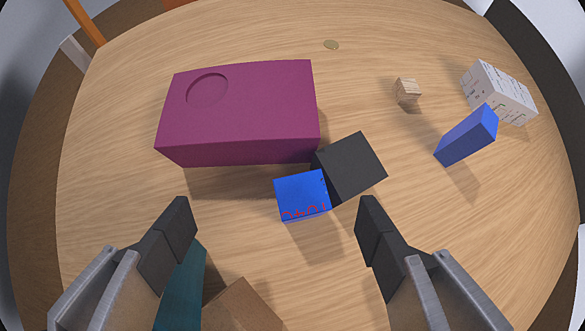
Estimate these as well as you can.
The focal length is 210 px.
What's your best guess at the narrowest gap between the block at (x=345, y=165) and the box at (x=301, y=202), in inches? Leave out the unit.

0.3

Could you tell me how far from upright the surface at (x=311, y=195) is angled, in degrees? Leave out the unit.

90

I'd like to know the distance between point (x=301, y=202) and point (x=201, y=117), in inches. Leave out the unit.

4.4

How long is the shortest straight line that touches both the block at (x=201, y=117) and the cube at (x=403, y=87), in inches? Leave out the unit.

4.8

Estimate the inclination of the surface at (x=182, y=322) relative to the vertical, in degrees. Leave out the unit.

0

